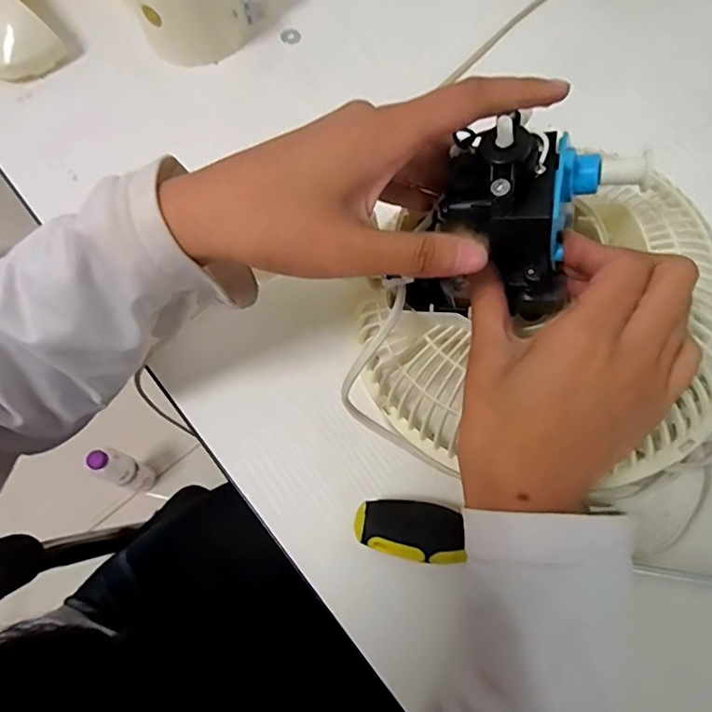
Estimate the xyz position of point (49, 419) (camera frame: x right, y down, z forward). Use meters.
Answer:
(-0.167, 0.035, 0.287)

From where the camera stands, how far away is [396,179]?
25.1 centimetres

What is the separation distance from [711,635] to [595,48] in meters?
0.420

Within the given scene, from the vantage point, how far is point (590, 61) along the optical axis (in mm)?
421

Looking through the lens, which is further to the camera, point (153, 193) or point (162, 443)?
point (162, 443)

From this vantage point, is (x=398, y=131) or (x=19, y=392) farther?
(x=19, y=392)

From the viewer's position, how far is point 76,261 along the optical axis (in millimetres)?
208

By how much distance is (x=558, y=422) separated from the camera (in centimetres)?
20.1

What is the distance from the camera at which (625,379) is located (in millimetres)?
197

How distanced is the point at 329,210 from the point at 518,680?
19.3 centimetres

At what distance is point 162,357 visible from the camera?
0.331m

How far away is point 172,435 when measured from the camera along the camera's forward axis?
1.053 meters

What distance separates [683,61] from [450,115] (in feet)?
1.142

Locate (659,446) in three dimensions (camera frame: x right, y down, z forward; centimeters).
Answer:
(15.0, 4.5, 25.9)

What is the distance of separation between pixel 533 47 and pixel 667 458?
342mm

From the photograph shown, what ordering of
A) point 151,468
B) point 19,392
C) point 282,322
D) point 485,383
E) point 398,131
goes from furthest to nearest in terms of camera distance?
point 151,468 > point 282,322 > point 19,392 > point 485,383 > point 398,131

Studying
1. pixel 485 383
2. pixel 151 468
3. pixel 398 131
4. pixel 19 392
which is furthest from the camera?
pixel 151 468

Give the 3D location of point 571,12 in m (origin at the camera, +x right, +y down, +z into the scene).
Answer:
(0.178, -0.283, 0.433)

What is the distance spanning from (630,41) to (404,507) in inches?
16.37

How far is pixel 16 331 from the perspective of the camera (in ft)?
0.742

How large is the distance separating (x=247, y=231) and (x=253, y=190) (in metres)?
0.015

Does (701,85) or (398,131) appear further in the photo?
(701,85)

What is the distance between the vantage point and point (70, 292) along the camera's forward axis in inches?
8.49
